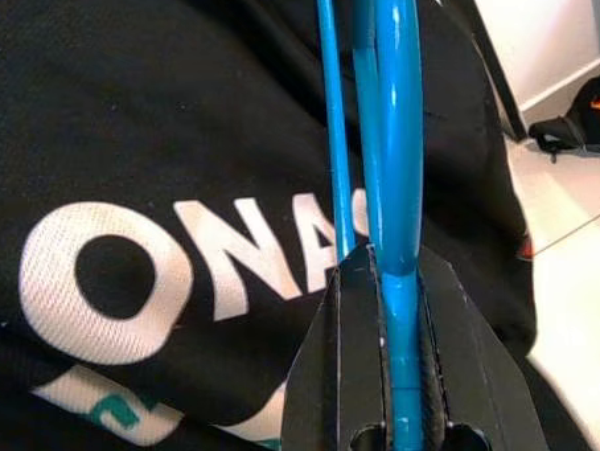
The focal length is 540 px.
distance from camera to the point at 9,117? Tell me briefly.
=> 13.1 cm.
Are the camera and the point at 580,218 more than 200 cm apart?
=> no
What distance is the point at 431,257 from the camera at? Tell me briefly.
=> Looks like 9.5 cm.
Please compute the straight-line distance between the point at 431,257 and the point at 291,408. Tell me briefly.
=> Straight line: 3.8 cm.
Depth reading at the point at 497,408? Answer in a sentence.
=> I'd say 7.0 cm.
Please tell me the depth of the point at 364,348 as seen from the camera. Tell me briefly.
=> 7.6 cm, roughly.
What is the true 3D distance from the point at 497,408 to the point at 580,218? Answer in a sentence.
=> The distance is about 104.6 cm.
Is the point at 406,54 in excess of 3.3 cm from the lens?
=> yes
